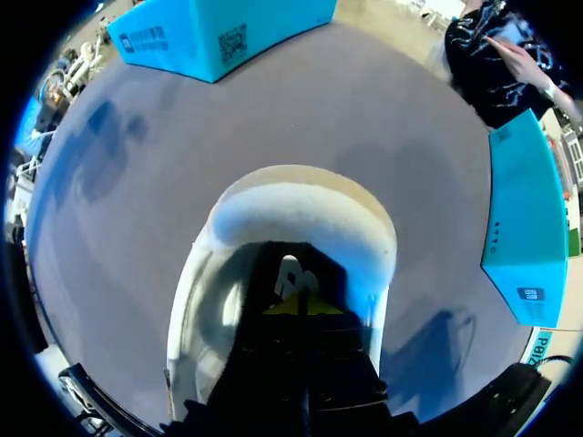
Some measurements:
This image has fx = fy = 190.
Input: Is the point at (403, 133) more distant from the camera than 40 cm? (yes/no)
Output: no
